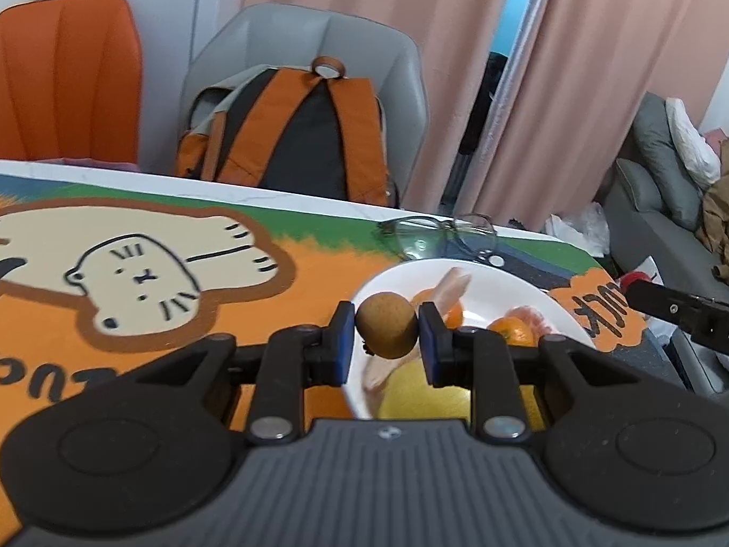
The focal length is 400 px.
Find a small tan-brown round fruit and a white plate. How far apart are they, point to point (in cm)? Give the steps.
Small tan-brown round fruit: pixel (387, 324), depth ≈ 13.9 cm
White plate: pixel (494, 290), depth ≈ 32.0 cm
Difference across the image ≈ 9.2 cm
Depth difference = 32.0 - 13.9 = 18.1 cm
Total distance = sqrt(difference across the image^2 + depth difference^2) = sqrt(9.2^2 + 18.1^2) = 20.3 cm
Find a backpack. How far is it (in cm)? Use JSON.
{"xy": [304, 131], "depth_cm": 62.0}
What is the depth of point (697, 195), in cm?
152.4
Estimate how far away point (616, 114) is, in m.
1.638
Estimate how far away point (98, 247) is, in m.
0.276
